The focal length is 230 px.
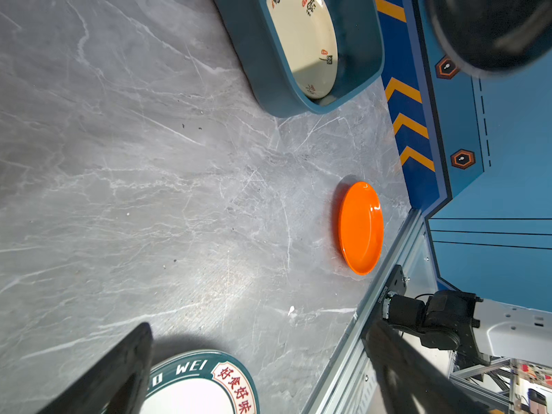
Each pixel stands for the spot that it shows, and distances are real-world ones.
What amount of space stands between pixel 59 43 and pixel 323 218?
0.335 metres

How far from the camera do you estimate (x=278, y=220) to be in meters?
0.299

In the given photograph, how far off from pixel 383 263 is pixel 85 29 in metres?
0.562

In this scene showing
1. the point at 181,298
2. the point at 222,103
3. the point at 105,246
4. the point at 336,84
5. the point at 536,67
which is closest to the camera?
the point at 105,246

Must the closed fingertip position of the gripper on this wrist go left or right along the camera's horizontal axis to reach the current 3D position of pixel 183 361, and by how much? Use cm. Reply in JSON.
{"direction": "left", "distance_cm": 7.3}

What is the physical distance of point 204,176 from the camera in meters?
0.229

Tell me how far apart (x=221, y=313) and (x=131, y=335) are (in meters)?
0.175

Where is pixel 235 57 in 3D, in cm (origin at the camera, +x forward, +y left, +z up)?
(25.9, 4.6, 15.9)

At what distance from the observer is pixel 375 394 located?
18.21 inches

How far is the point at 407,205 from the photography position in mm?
620

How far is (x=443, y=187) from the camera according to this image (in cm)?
62.1

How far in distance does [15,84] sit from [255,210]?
21.2 centimetres

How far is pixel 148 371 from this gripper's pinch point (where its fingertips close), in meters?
0.043

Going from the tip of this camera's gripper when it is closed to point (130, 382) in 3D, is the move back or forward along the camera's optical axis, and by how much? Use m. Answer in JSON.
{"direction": "back", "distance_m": 0.020}

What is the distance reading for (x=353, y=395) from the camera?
0.411 meters

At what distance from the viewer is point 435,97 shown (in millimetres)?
545

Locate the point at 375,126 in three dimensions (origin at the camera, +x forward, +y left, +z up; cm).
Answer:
(50.2, -20.9, 16.1)

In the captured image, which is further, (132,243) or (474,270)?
(474,270)

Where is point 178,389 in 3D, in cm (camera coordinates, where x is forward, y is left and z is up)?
(20.6, 8.8, -15.3)

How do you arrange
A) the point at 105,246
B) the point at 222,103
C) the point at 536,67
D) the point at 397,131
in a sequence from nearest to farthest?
the point at 105,246 → the point at 222,103 → the point at 536,67 → the point at 397,131

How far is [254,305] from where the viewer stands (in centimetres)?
27.0

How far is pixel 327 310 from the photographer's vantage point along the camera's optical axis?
367mm

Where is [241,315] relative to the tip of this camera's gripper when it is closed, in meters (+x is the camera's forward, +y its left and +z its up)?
(0.163, 0.033, -0.063)

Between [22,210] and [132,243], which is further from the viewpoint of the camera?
[132,243]

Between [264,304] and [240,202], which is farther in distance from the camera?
[264,304]

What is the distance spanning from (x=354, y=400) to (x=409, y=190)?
50.4cm

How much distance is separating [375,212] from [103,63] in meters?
0.445
